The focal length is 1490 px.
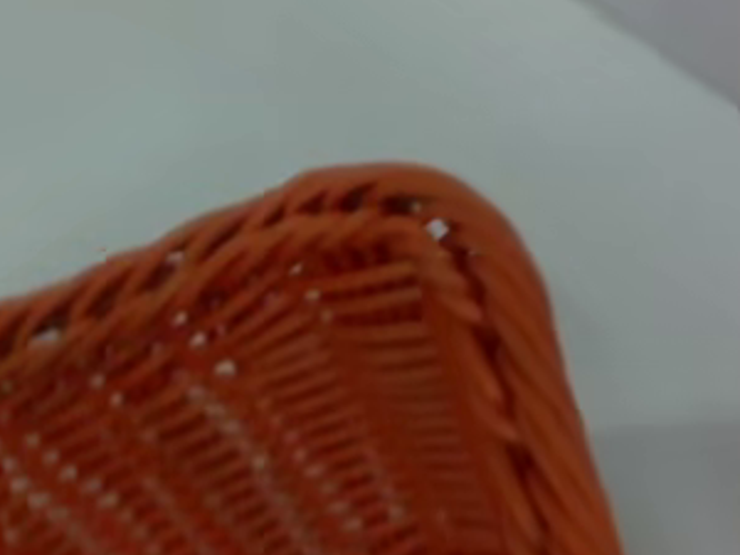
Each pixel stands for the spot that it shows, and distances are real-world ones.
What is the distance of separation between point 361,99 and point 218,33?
6.0 cm

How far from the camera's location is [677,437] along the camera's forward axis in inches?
14.34

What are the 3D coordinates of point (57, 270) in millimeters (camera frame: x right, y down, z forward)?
(-92, -2, 439)

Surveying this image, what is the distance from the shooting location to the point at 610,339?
384mm

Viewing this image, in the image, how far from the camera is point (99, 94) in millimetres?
476

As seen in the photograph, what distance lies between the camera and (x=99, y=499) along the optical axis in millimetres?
342

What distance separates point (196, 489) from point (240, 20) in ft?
0.625

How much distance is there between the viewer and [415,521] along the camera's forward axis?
34.6 centimetres

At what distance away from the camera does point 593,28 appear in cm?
44.5

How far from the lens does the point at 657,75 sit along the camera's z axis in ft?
1.408

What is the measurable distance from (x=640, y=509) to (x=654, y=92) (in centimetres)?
12.8

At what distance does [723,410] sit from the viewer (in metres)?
0.365

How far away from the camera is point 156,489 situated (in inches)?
13.47

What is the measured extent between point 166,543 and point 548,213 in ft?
0.460

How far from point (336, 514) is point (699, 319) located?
0.106m

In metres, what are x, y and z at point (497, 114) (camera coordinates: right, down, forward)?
(0.036, -0.046, 0.435)

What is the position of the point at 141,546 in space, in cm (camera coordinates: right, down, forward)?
(-5.4, 6.4, 34.9)
